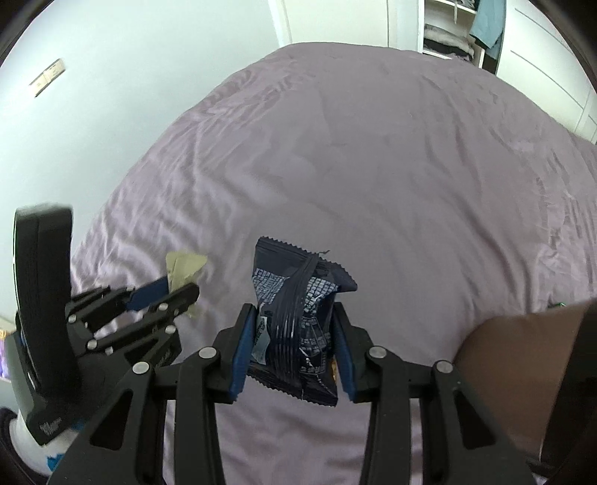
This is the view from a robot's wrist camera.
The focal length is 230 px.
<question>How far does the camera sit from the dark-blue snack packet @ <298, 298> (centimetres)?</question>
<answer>9.4 centimetres</answer>
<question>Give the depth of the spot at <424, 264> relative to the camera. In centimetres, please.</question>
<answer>21.3 centimetres</answer>
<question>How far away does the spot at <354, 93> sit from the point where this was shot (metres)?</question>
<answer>0.376 metres</answer>
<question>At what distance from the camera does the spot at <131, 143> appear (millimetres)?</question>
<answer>845 millimetres</answer>
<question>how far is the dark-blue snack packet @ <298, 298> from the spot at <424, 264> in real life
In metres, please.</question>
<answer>0.181 metres</answer>
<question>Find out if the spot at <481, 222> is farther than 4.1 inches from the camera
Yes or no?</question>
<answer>yes</answer>
